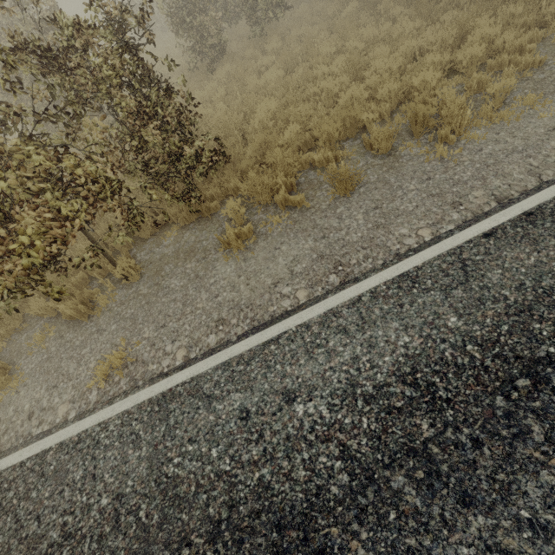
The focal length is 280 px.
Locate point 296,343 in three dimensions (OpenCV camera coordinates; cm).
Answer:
(23, 83, 347)

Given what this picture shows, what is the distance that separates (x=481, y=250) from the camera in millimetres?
3430

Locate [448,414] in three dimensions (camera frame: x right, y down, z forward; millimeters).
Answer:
(1572, 1261, 2547)

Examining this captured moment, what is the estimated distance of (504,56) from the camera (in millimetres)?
5543

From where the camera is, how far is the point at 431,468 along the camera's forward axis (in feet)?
7.76

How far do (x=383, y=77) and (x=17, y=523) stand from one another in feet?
30.7

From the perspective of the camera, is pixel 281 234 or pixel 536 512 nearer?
pixel 536 512

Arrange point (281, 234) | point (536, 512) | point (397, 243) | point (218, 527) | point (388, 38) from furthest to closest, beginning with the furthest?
point (388, 38)
point (281, 234)
point (397, 243)
point (218, 527)
point (536, 512)

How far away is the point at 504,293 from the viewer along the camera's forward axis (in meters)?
3.03

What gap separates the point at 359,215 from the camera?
15.1ft

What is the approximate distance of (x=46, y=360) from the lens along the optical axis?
4.91m

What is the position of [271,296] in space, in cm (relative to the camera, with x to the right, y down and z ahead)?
(-9, 28, 420)

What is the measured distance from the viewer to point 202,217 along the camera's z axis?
6.00 metres

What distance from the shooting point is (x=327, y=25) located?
10602 mm

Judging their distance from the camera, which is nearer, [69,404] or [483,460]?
[483,460]

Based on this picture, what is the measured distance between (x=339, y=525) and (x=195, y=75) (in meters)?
14.4

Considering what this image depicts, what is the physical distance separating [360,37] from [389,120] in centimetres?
527

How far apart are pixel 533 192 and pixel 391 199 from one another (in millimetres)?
1782

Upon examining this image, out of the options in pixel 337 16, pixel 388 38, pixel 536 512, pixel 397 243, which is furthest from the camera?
pixel 337 16

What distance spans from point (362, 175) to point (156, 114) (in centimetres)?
377

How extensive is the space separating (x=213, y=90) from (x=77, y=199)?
7931 mm

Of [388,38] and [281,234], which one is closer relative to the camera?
[281,234]

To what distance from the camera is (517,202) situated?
370 cm
